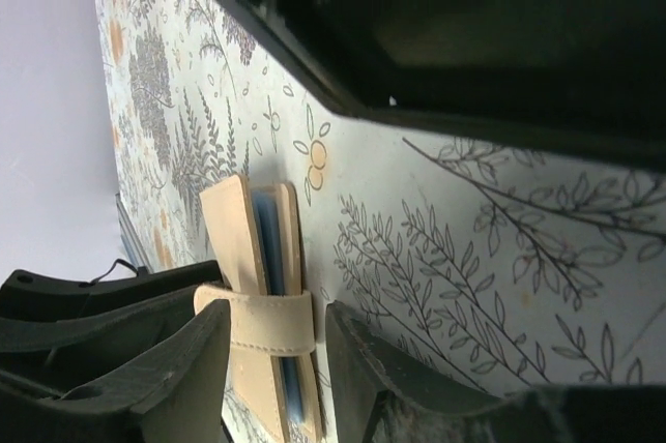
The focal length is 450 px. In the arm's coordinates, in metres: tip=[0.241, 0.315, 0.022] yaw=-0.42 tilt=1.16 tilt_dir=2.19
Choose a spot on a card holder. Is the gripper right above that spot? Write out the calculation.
Card holder: pixel (271, 318)
Where the gripper would land: (326, 296)
Offset right in the image: about -0.007 m
Offset up in the image: about -0.008 m
Image right, in the arm's axes = (cos(yaw), sin(yaw)) = (cos(-0.42), sin(-0.42)) = (0.913, -0.408)
Image up, in the arm's axes = (-sin(yaw), cos(yaw)) = (0.408, 0.913)
Move = offset right * image right + offset up * image up = -0.007 * (0.913, -0.408) + (-0.008) * (0.408, 0.913) = (-0.010, -0.004) m
Goal = tip + move = (0.241, 0.315) + (-0.010, -0.004) = (0.231, 0.311) m
Length of the move = sqrt((-0.010)^2 + (-0.004)^2) = 0.011 m
Lined up (within 0.02 m)? 0.011 < 0.02, so yes
